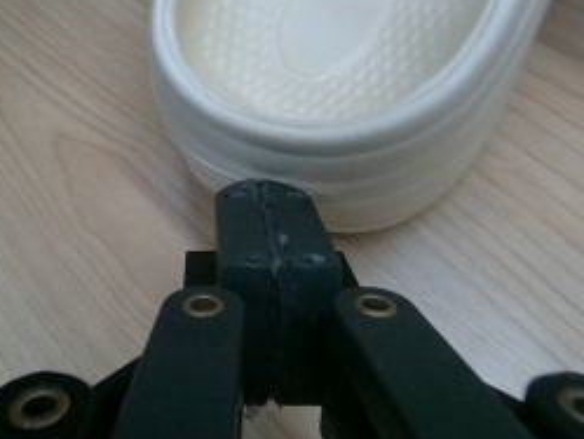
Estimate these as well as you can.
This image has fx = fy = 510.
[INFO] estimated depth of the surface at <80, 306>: 13.2 cm
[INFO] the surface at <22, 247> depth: 13.8 cm
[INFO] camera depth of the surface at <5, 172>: 14.6 cm
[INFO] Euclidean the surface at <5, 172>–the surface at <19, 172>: 0.5 cm
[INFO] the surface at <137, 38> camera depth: 16.4 cm
